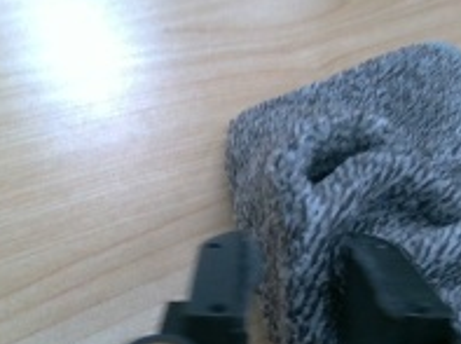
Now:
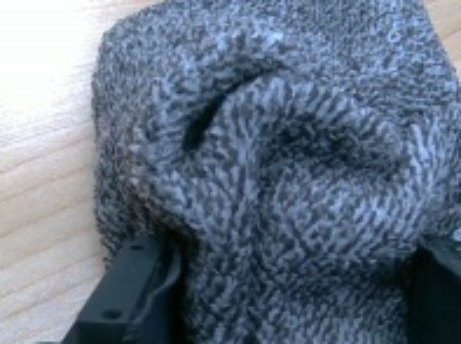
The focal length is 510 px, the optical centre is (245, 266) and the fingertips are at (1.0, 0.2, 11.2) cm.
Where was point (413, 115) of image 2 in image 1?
out of view
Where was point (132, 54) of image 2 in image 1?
[265, 127]
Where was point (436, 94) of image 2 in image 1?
out of view
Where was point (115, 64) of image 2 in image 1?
[250, 135]
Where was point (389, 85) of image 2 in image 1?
[456, 169]
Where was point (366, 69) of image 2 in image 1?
[437, 156]
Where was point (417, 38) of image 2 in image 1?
out of view
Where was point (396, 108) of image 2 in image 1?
out of view
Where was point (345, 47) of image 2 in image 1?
[421, 140]
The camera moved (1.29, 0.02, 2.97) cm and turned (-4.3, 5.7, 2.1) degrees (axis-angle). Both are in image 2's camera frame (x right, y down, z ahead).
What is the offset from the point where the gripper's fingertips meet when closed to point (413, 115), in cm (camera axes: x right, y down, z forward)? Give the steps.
Match in image 1: out of view, so can't triangulate
Depth by eye ≈ 10.4 cm
Right of the camera = (x - centre x) * depth / focal length = (413 - 245) * 10.4 / 510 = 3.4 cm
Down from the camera = (y - centre y) * depth / focal length = (115 - 266) * 10.4 / 510 = -3.1 cm
Offset = (right, down, depth) - fingertips = (3.4, -3.1, 10.4) - (1.0, 0.2, 11.2) = (2.4, -3.3, -0.8) cm
Between the fingers? no
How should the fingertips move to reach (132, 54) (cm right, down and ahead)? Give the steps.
Match in image 1: (265, 127)
Lens distortion: small
Corrected for the turn = (265, 127) rotated by (4.3, -5.7, -2.1) degrees = (208, 85)
Disparity in x = 208 - 132 = 76 px
Pixels from centre = 208 - 245 = -37 px
Depth = (focal length * move right - pixels from centre * move ahead) / disparity = (510 * 1.29 - (-37) * 2.97) / 76 = (657.9 - (-109.89)) / 76 = 767.79 / 76 = 10.1 cm
Right of the camera = (x - centre x) * depth / focal length = (132 - 245) * 10.1 / 510 = -2.2 cm
Down from the camera = (y - centre y) * depth / focal length = (54 - 266) * 10.1 / 510 = -4.2 cm
Offset = (right, down, depth) - fingertips = (-2.2, -4.2, 10.1) - (1.0, 0.2, 11.2) = (-3.2, -4.4, -1.1) cm
Between the fingers? no
